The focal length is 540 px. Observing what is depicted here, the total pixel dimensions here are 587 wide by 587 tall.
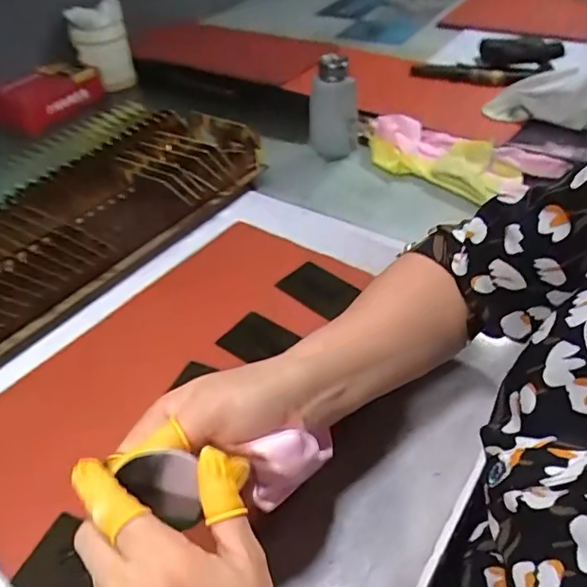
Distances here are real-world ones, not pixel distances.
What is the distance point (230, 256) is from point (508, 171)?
1.208ft

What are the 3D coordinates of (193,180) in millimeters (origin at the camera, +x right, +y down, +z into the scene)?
(-108, -123, 583)

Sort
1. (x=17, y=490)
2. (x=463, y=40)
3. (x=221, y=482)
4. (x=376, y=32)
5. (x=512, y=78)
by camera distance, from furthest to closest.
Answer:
1. (x=376, y=32)
2. (x=463, y=40)
3. (x=512, y=78)
4. (x=17, y=490)
5. (x=221, y=482)

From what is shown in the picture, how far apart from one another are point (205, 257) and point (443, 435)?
1.036 ft

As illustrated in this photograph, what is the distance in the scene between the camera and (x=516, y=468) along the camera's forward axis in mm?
251

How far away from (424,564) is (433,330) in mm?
151

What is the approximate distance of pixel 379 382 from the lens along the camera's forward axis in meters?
0.35

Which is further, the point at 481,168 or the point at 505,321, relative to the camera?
the point at 481,168

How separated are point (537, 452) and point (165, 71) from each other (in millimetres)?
899

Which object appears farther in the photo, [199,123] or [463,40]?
[463,40]

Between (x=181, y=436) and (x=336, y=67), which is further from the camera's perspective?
(x=336, y=67)

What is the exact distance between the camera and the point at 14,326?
1.560 ft

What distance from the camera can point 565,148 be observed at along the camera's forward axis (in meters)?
0.69

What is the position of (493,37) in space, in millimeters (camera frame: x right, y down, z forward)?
(331, -424, 894)

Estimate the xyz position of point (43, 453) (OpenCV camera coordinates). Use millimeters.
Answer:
(-221, 142, 478)

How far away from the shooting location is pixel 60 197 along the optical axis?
2.034 ft

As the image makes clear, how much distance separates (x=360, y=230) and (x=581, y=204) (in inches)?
13.36

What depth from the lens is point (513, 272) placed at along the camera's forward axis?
0.35 m

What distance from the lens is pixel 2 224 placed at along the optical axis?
597mm

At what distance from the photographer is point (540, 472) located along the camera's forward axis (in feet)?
0.78

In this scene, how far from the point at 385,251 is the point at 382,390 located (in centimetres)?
27.5

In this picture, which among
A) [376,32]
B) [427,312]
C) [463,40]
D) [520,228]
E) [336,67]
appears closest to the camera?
[520,228]

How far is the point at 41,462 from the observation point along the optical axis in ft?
1.56
